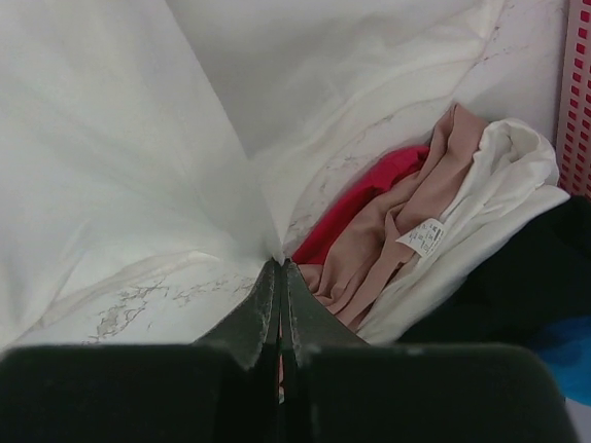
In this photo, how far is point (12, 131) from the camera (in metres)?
0.175

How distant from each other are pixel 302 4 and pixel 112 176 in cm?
12.4

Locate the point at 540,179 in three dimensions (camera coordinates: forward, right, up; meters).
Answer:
(0.232, 0.140, 0.024)

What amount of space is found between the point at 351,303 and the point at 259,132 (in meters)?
0.116

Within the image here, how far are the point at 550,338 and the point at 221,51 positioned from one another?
0.226 m

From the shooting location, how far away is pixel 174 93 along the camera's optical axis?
0.600ft

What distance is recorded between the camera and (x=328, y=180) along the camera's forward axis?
0.261 metres

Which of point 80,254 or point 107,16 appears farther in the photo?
point 80,254

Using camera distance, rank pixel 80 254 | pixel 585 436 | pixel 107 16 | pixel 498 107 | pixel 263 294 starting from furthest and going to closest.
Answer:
1. pixel 585 436
2. pixel 498 107
3. pixel 80 254
4. pixel 107 16
5. pixel 263 294

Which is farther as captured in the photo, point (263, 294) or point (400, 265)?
point (400, 265)

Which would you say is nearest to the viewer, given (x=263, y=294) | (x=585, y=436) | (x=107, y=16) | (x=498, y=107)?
(x=263, y=294)

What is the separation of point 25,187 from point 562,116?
360 millimetres

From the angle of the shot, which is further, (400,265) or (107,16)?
(400,265)

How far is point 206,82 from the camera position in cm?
18.8

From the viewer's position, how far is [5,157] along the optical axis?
0.591 ft

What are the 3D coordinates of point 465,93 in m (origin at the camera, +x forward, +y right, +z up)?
(0.269, 0.114, 0.086)

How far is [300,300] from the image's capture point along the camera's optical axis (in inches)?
4.12

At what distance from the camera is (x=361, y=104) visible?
0.778ft

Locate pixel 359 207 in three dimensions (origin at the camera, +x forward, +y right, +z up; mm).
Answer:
(270, 43, 10)

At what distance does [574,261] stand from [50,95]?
0.269 metres

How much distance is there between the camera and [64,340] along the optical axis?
0.246m

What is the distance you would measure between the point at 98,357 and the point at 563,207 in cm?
26.5

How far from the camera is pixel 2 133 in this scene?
0.572 ft
